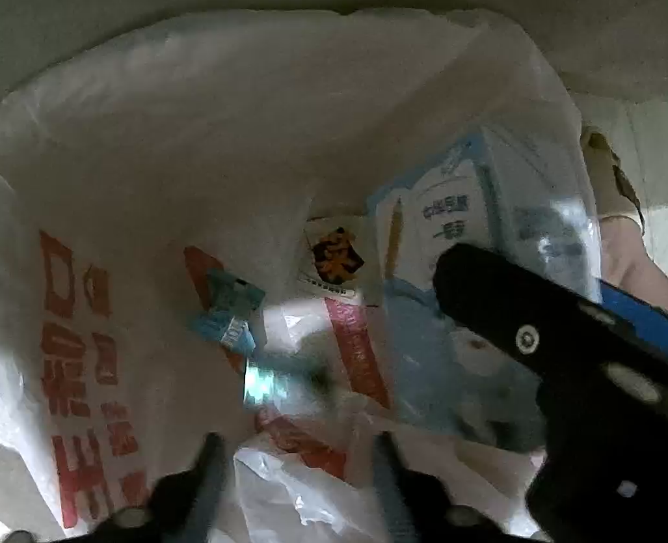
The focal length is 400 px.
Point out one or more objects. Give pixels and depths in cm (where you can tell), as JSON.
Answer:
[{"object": "white plastic bag", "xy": [145, 215], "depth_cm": 21.5}, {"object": "carton", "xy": [450, 209], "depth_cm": 10.5}, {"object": "blurred dark green box", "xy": [285, 383]}]

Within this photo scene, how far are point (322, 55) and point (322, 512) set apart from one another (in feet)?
0.601

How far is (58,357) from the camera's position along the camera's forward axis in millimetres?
118

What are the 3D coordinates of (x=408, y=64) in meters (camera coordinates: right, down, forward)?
(0.030, -0.082, 0.140)

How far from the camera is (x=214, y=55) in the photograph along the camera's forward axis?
11.0 centimetres

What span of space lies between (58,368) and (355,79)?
0.158 meters

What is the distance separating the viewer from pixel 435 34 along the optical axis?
0.397ft

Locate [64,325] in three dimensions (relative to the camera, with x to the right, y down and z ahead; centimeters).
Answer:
(-10.4, 1.7, 12.8)

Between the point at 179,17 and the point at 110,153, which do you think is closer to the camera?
the point at 179,17

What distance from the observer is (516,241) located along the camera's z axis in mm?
90

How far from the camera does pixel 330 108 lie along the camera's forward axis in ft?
0.563

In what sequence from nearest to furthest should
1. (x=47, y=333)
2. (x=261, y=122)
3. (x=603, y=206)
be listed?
(x=47, y=333)
(x=261, y=122)
(x=603, y=206)

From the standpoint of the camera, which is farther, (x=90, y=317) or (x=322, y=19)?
(x=90, y=317)

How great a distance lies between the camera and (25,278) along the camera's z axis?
0.352 feet

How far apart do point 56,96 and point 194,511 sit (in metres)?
0.126

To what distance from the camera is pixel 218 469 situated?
0.098m

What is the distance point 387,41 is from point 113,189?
0.132 m

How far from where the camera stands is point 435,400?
11.3 cm
